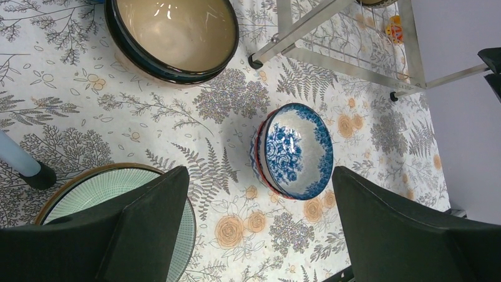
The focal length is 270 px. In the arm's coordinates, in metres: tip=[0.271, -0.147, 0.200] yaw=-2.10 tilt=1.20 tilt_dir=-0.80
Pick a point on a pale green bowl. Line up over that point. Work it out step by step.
Pale green bowl: at (94, 191)
Where the gripper would land: (166, 184)
Error right in the picture ≈ -0.072 m
Error up in the picture ≈ -0.012 m
Picture right, in the arm's axes = (cos(yaw), sin(yaw)) = (cos(-2.10), sin(-2.10)) = (-0.505, -0.863)
Picture up, in the arm's axes = (-sin(yaw), cos(yaw)) = (0.863, -0.505)
Move = error right · picture right + error up · picture up = -0.072 · (-0.505, -0.863) + (-0.012) · (0.863, -0.505) = (0.026, 0.068) m
Goal = tip + move = (0.271, -0.147) + (0.026, 0.068) = (0.297, -0.079) m
Distance to move = √(0.026² + 0.068²) = 0.073 m
Lined up before moving (within 0.02 m)? 0.073 ≥ 0.02, so no
